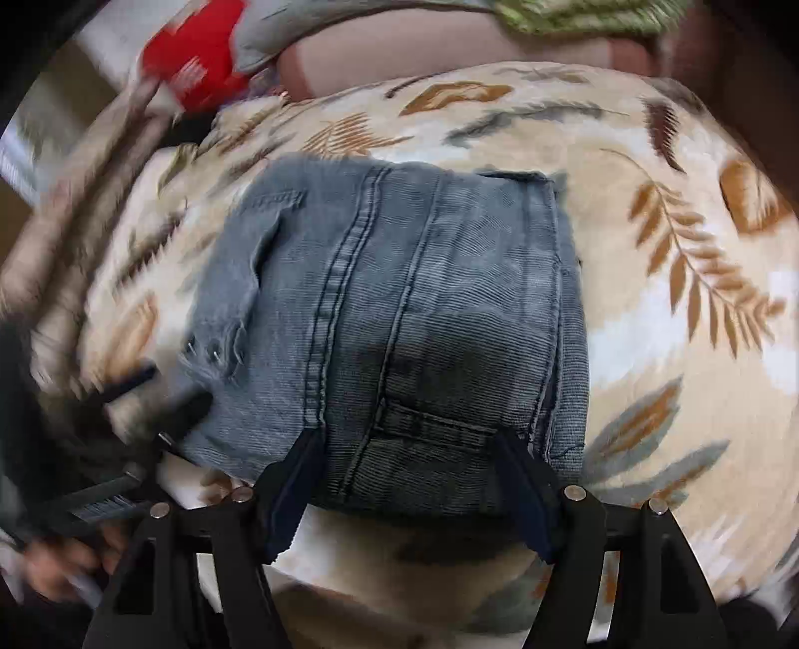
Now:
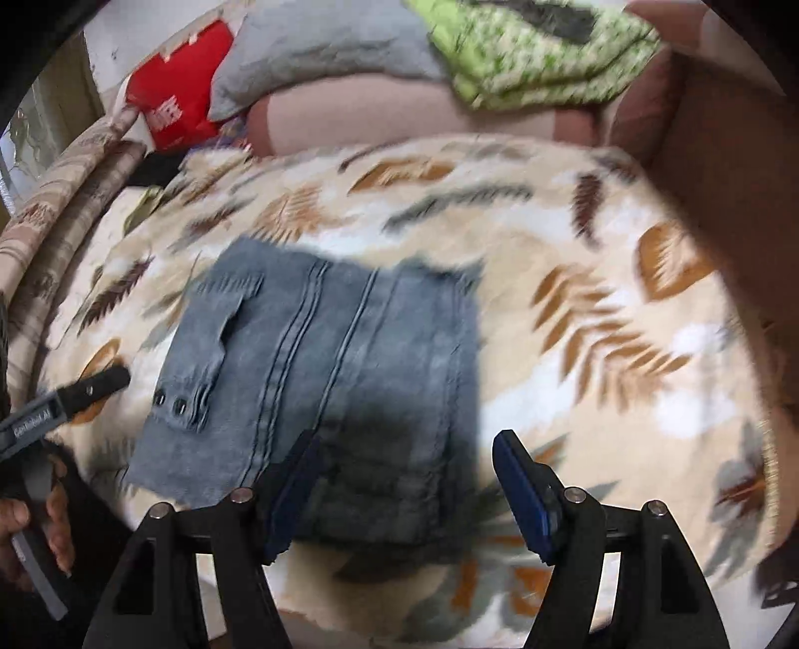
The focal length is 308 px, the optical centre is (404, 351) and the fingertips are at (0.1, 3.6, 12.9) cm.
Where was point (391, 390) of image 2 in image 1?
[480, 317]
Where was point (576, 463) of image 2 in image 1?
[690, 414]
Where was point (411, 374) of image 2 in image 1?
[503, 296]
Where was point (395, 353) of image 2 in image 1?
[480, 270]
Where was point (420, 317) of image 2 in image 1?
[506, 226]
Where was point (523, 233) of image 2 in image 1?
[602, 147]
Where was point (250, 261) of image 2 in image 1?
[291, 179]
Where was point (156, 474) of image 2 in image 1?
[192, 439]
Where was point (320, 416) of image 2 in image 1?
[390, 354]
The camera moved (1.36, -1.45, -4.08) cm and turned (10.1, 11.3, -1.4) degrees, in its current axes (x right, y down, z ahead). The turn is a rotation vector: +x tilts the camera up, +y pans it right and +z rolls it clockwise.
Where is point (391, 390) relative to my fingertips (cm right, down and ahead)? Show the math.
Match in image 1: (480, 317)
Lens distortion: small
Without the rotation = (480, 317) rotated by (-10.1, -11.3, 1.4) degrees = (418, 373)
Shift in x = 418 - 391 = 27 px
Pixels from centre = 418 - 404 = 14 px
Depth = (focal length * move right - pixels from centre * move ahead) / shift = (308 * 1.36 - 14 * (-4.08)) / 27 = (418.88 - (-57.12)) / 27 = 476 / 27 = 17.6 cm
Right of the camera = (x - centre x) * depth / focal length = (391 - 404) * 17.6 / 308 = -0.7 cm
Down from the camera = (y - centre y) * depth / focal length = (390 - 351) * 17.6 / 308 = 2.2 cm
From the fingertips = (right, down, depth) - fingertips = (-0.7, 2.2, 17.6) - (0.1, 3.6, 12.9) = (-0.8, -1.4, 4.7) cm
Between the fingers? no
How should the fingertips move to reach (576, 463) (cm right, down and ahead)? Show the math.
Match in image 1: (690, 414)
Lens distortion: too large to triangulate
Depth by eye ~ 15.8 cm
Right of the camera ~ 10.5 cm
Down from the camera ~ 6.8 cm
From the fingertips = (right, down, depth) - fingertips = (10.5, 6.8, 15.8) - (0.1, 3.6, 12.9) = (10.4, 3.2, 2.9) cm
Between the fingers? no
